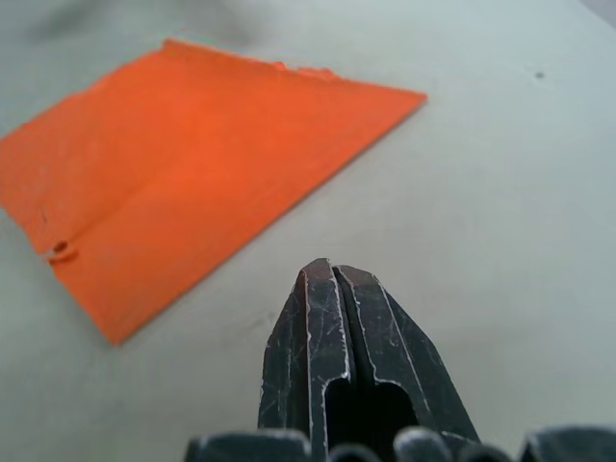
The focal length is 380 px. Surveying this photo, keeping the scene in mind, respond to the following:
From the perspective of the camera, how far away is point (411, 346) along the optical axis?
6.4cm

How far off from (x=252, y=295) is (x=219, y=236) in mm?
22

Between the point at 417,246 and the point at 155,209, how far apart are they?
8.4 cm

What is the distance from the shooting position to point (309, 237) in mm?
119

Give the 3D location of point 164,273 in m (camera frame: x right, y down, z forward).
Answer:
(-0.043, 0.014, 0.112)

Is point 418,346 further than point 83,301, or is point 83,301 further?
point 83,301

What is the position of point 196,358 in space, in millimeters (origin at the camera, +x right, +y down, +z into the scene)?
(-31, 35, 102)

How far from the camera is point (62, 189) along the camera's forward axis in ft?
0.404

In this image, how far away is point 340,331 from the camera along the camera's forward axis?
6.5cm

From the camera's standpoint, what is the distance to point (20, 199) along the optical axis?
0.121m

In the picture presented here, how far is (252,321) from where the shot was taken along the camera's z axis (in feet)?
0.350

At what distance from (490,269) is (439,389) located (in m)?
0.061

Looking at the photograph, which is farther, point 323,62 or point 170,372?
point 323,62

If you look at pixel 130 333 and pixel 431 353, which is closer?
pixel 431 353

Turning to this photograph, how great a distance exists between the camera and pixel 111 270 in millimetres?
113

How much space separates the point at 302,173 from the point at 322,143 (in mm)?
14

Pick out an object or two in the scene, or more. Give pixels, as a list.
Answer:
- wedge [193, 202]

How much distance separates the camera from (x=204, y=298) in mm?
109
